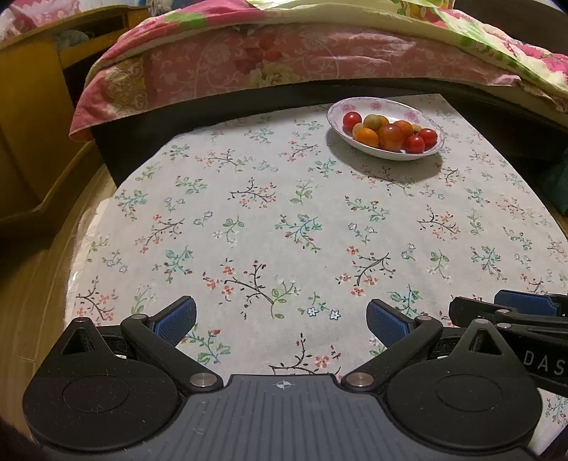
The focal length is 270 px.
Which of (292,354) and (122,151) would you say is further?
(122,151)

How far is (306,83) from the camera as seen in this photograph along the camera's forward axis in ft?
1.30

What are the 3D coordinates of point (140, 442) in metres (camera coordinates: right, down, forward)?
(-0.029, 0.041, 0.036)

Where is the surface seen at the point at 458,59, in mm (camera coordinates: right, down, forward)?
(365, -380, 368)

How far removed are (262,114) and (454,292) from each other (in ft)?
1.28

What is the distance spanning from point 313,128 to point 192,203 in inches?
8.98

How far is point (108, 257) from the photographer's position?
9.75 inches

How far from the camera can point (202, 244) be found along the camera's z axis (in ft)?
0.85

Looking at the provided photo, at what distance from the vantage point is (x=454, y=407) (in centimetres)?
4.2

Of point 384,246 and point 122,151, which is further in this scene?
point 122,151

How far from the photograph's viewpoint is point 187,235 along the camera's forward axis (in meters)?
0.27

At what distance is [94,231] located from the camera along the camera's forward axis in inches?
11.31

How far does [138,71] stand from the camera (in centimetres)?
33.2

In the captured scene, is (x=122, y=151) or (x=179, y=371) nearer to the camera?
(x=179, y=371)

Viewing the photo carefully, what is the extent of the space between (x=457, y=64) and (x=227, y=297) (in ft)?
1.98

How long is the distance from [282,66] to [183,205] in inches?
11.18

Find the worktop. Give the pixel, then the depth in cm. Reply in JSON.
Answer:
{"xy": [284, 213], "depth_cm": 28.4}

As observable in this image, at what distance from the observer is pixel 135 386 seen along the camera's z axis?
0.169 ft
